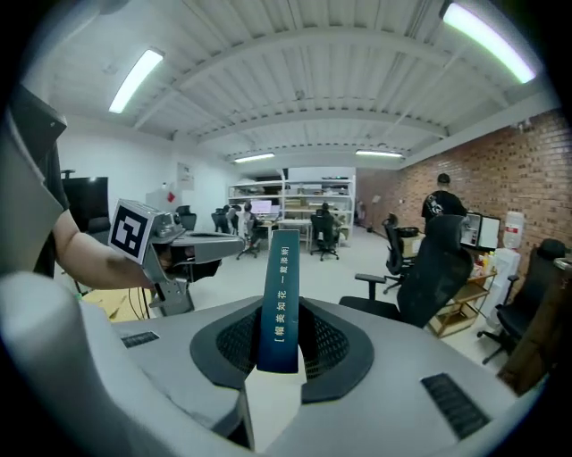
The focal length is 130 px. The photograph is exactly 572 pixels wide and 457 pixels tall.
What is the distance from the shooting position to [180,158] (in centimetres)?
374.6

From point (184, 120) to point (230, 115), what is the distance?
1486 millimetres

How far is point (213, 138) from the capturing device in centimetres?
408.6

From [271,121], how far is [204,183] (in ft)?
11.696

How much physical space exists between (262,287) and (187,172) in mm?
4699

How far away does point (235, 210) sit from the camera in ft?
13.517

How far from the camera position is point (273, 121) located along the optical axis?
351.6 cm

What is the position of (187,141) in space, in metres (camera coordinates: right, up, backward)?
(-3.437, 3.282, -3.870)

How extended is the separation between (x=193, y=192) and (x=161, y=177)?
1334mm

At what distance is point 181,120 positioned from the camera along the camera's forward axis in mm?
2971

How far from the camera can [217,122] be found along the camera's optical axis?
353.4cm

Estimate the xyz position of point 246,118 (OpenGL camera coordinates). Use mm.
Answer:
(-1080, 3568, -3506)

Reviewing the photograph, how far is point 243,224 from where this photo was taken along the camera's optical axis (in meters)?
4.136

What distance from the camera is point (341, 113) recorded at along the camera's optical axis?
297.1cm

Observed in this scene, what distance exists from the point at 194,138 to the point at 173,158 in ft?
4.387

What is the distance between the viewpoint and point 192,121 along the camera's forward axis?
3.184 meters

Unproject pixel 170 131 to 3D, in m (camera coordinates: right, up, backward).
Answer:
(-3.874, 3.474, -3.311)
